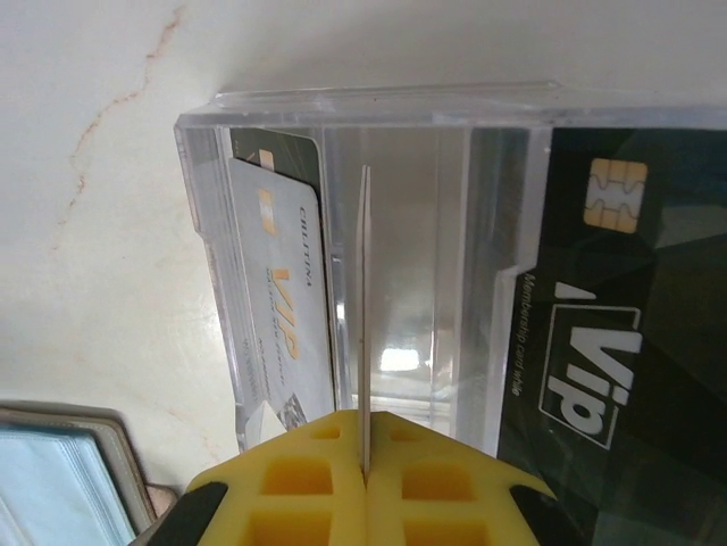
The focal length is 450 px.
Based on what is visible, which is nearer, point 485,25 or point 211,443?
point 485,25

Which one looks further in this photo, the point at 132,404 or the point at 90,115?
the point at 132,404

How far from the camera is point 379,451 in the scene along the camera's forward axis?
7.3 cm

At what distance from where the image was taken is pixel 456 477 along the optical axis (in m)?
0.070

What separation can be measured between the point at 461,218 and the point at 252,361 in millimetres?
92

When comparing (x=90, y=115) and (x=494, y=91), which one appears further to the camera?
(x=90, y=115)

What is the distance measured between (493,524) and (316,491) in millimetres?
29

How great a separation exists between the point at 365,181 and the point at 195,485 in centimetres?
8.9

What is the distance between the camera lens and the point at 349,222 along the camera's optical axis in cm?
13.4

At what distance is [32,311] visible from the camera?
0.180 m

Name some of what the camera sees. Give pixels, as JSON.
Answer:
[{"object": "credit card", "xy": [365, 307]}]

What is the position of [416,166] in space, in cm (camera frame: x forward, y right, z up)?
(12.4, 1.5, 2.9)

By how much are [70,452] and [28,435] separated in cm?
2.1

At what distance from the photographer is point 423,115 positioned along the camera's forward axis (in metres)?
0.109

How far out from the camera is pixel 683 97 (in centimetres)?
10.4

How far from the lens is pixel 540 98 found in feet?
0.354

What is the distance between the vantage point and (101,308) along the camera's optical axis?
172 mm

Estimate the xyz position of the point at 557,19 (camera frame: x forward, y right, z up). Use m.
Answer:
(0.103, 0.046, 0.059)
